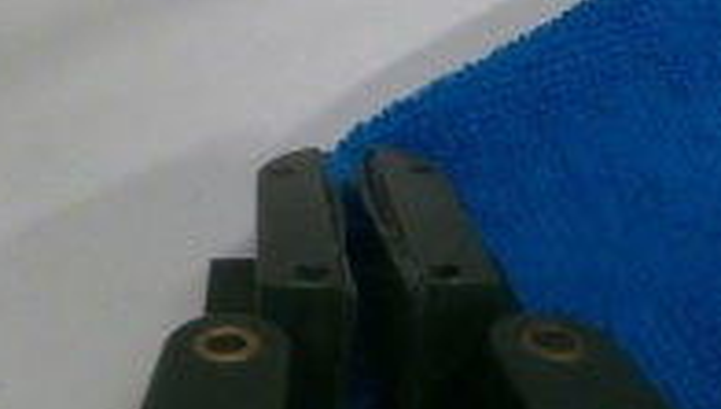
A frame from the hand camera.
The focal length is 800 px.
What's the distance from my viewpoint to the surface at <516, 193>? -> 10.2 centimeters, roughly.
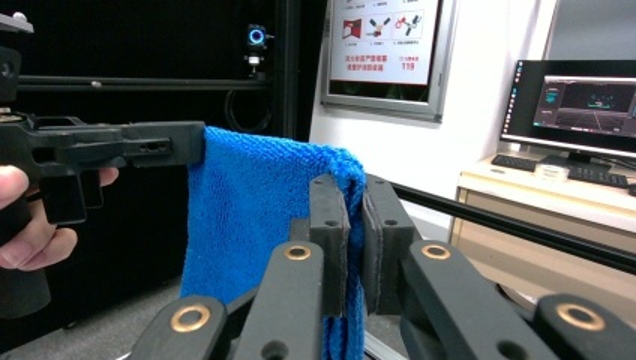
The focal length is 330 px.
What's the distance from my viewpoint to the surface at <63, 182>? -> 16.7 centimeters, roughly.
